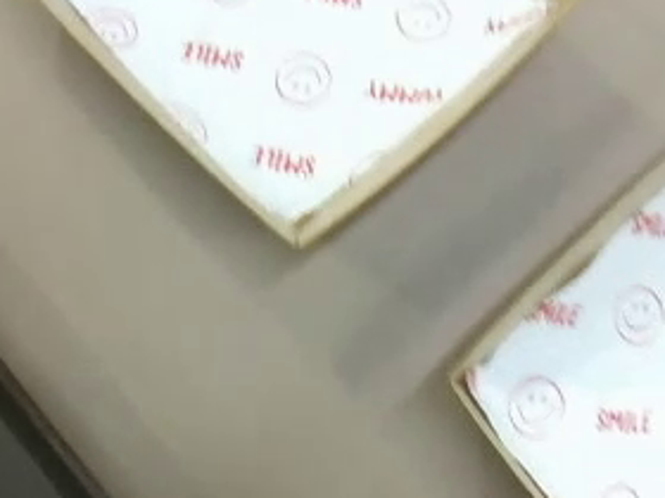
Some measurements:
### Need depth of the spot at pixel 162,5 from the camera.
That's 10.8 inches.

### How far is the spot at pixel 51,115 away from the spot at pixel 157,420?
It comes to 4.1 inches.

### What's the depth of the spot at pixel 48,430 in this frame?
Depth: 9.5 inches.

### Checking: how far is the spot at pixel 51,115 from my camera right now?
Maybe 10.5 inches.

